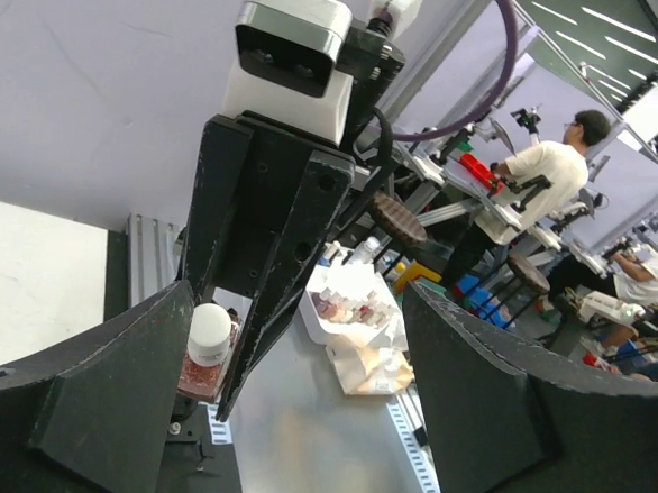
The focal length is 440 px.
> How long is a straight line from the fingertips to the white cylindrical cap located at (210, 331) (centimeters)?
3.4 cm
